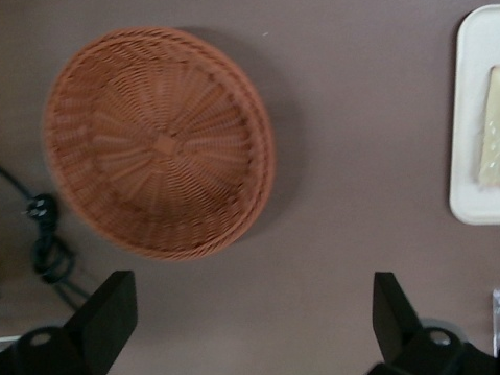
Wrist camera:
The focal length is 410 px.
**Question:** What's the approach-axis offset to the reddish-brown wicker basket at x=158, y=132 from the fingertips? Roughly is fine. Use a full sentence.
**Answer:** To be level with the reddish-brown wicker basket at x=158, y=132, the gripper must still advance 14 in.

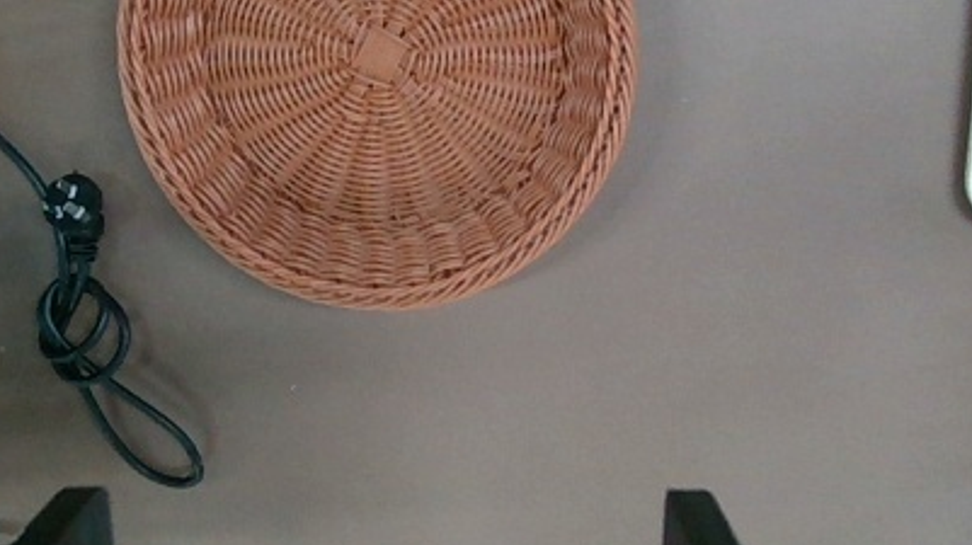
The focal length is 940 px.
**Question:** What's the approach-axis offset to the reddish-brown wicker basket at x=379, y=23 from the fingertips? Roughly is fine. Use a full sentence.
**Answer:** To be level with the reddish-brown wicker basket at x=379, y=23, the gripper must still advance 16 in.

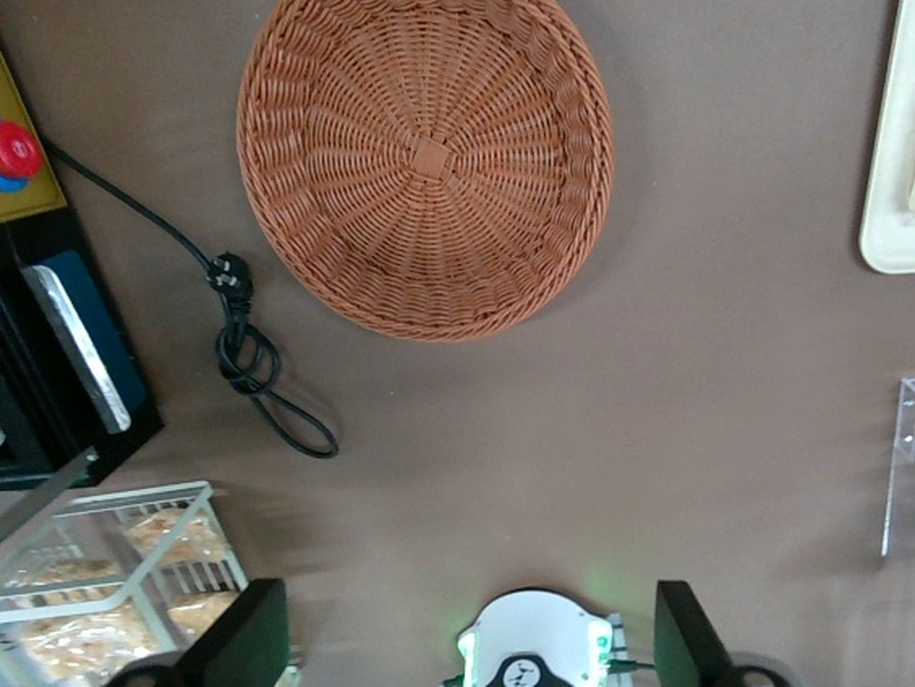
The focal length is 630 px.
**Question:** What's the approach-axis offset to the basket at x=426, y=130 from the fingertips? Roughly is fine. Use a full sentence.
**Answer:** To be level with the basket at x=426, y=130, the gripper must still advance 15 in.

